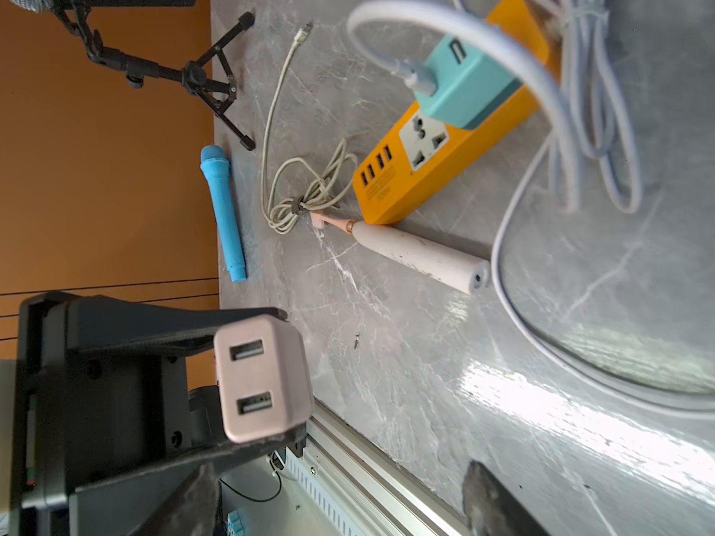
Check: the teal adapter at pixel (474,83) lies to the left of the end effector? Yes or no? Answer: No
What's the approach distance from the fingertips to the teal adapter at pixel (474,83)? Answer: 13.0 cm
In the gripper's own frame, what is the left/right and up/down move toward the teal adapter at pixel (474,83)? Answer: Right by 6.6 cm; up by 10.0 cm
